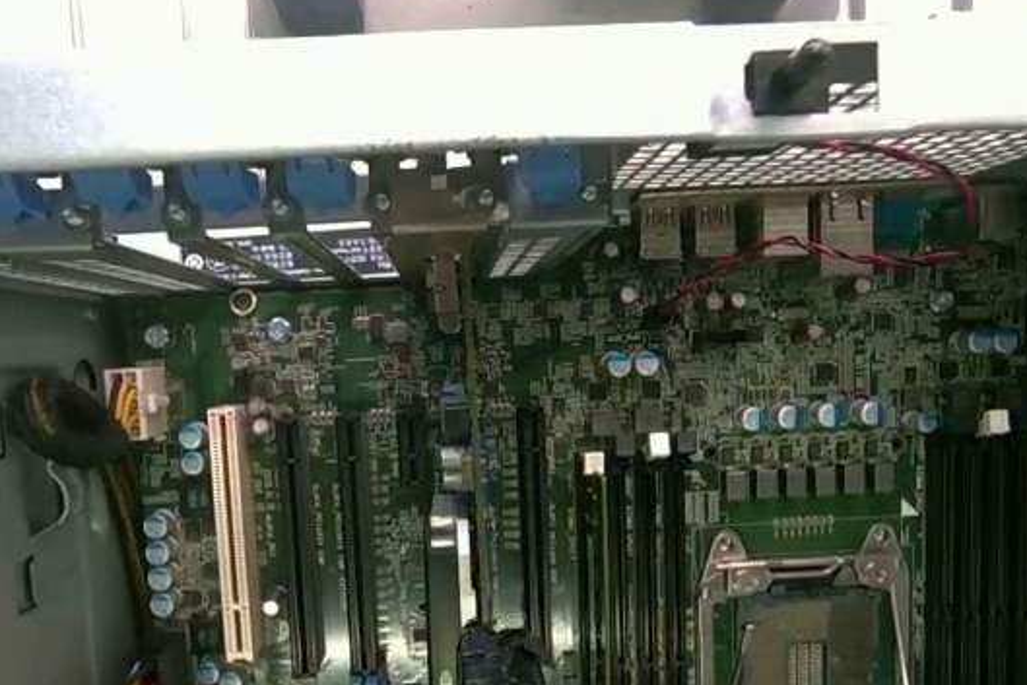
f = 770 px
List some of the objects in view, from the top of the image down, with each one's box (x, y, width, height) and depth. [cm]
1. red wire: [664, 142, 314, 172], 26.5 cm
2. blue plastic clip: [516, 146, 66, 60], 14.1 cm
3. blue plastic clip: [285, 157, 72, 55], 13.9 cm
4. blue plastic clip: [181, 163, 79, 52], 13.9 cm
5. blue plastic clip: [70, 169, 83, 44], 13.9 cm
6. blue capacitor: [992, 328, 29, 27], 25.7 cm
7. blue capacitor: [604, 351, 31, 27], 25.7 cm
8. blue capacitor: [850, 398, 33, 29], 25.8 cm
9. white PCI slot: [208, 406, 52, 256], 25.0 cm
10. black RAM slot: [516, 406, 35, 250], 26.2 cm
11. black RAM slot: [336, 415, 43, 256], 26.1 cm
12. black RAM slot: [278, 421, 46, 256], 26.0 cm
13. blue capacitor: [179, 421, 29, 31], 25.5 cm
14. blue capacitor: [181, 452, 25, 25], 25.6 cm
15. blue capacitor: [146, 567, 27, 25], 25.7 cm
16. blue capacitor: [149, 592, 28, 27], 25.8 cm

